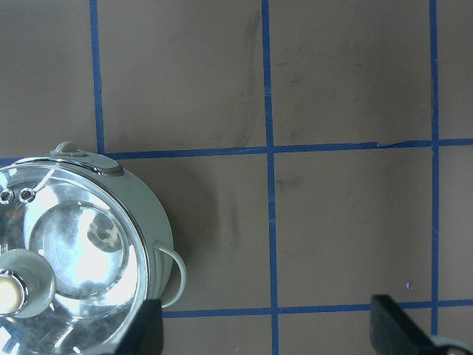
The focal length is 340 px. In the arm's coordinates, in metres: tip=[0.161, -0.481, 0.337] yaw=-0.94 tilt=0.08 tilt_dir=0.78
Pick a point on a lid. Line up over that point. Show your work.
Lid: pixel (75, 279)
Where the gripper would land: (250, 215)
Error right in the image ≈ -0.225 m
Error up in the image ≈ -0.069 m
Image right, in the arm's axes = (cos(yaw), sin(yaw)) = (cos(-0.94), sin(-0.94)) = (0.590, -0.808)
Image up, in the arm's axes = (-sin(yaw), cos(yaw)) = (0.808, 0.590)
Move = error right · image right + error up · image up = -0.225 · (0.590, -0.808) + (-0.069) · (0.808, 0.590) = (-0.189, 0.141) m
Target = tip + move = (0.161, -0.481) + (-0.189, 0.141) = (-0.028, -0.340) m
Length of the move = √((-0.189)² + 0.141²) = 0.236 m
Already lined up (within 0.02 m)? 0.236 ≥ 0.02, so no
